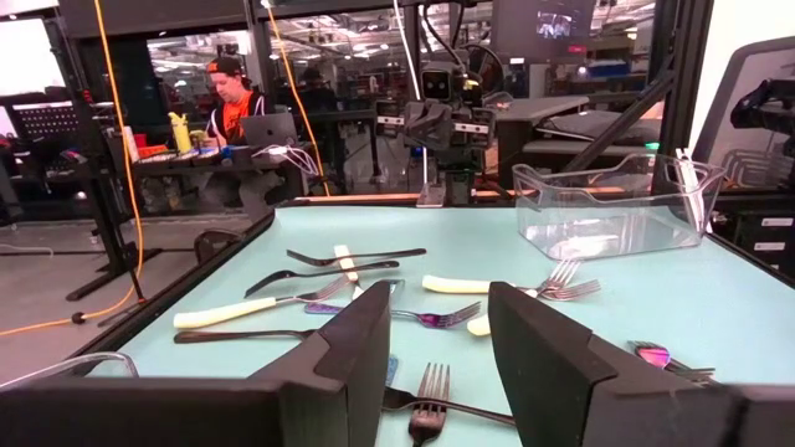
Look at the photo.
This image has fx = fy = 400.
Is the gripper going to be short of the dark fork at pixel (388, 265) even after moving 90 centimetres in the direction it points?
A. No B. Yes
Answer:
A
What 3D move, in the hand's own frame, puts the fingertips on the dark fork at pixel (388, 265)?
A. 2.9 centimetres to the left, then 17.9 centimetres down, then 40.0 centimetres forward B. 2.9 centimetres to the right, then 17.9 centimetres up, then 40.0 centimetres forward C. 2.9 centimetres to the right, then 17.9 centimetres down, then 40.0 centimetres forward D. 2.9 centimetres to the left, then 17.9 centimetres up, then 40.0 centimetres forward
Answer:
A
